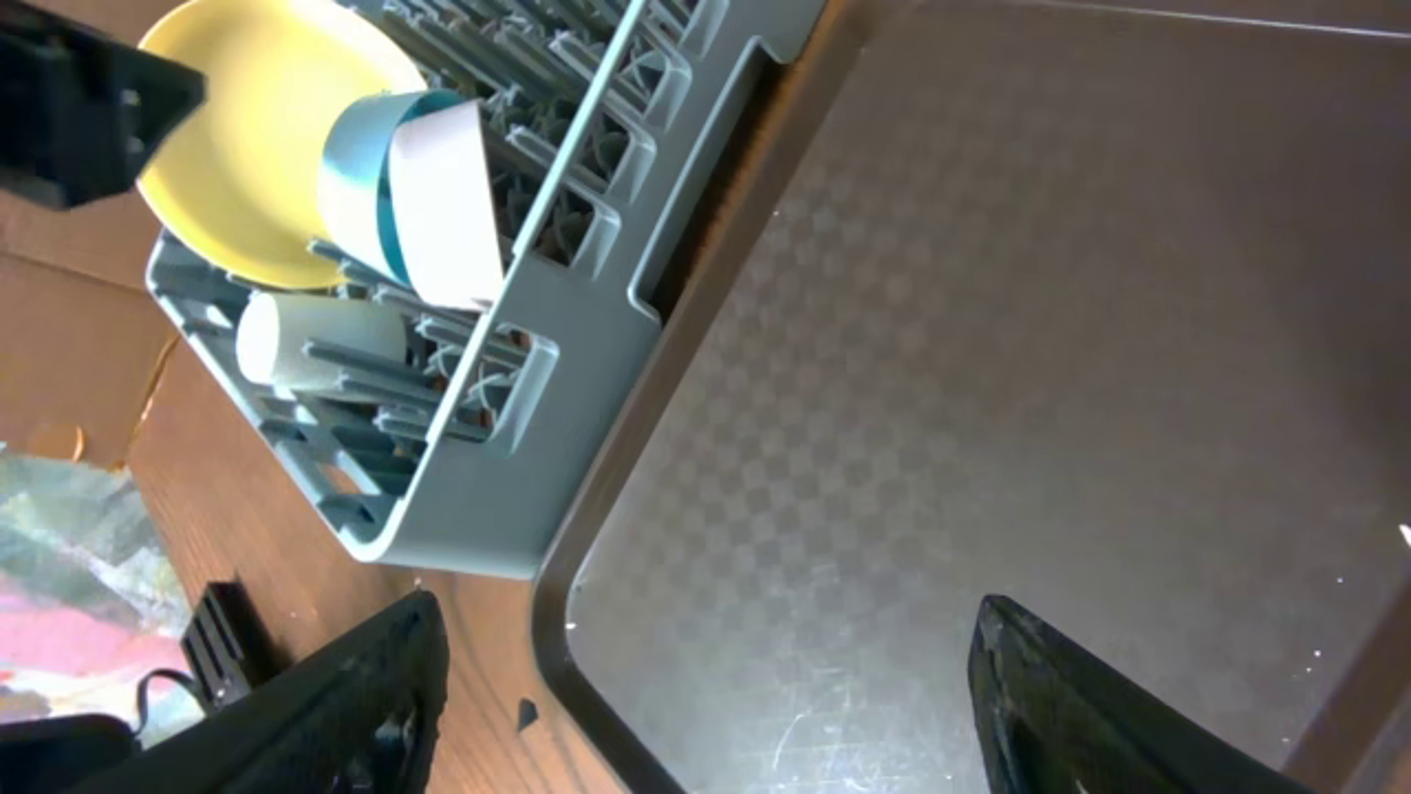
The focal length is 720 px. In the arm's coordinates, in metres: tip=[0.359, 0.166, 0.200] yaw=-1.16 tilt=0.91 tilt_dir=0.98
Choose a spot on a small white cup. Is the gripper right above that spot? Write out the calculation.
Small white cup: at (287, 320)
Going straight down, the gripper lands at: (1026, 629)
Offset right in the picture ≈ -0.384 m
Offset up in the picture ≈ 0.176 m
Picture right, in the arm's axes = (cos(yaw), sin(yaw)) = (cos(-1.16), sin(-1.16)) = (0.399, -0.917)
Picture up, in the arm's axes = (-sin(yaw), cos(yaw)) = (0.917, 0.399)
Move = offset right × picture right + offset up × picture up = -0.384 × (0.399, -0.917) + 0.176 × (0.917, 0.399) = (0.008, 0.422) m
New position = tip + move = (0.359, 0.166) + (0.008, 0.422) = (0.367, 0.588) m
Distance to move = √(0.008² + 0.422²) = 0.422 m
Lined up (within 0.02 m)? 0.422 ≥ 0.02, so no
